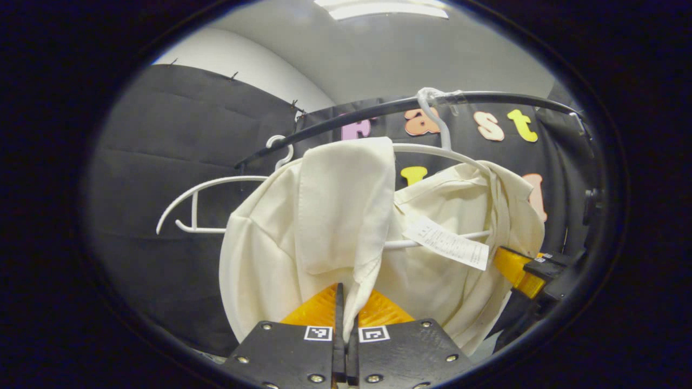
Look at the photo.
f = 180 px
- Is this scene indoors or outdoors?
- Indoors
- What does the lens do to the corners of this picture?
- It leaves them black
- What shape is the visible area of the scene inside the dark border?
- Roughly oval
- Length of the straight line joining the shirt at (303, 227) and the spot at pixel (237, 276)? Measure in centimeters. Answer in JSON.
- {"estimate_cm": 6.7}
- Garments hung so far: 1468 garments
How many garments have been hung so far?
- So far, 1468 garments have been hung.
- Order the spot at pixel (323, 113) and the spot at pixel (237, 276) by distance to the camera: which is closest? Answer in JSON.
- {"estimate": "spot at pixel (237, 276)"}
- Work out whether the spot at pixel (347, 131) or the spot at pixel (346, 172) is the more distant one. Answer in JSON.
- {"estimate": "spot at pixel (347, 131)"}
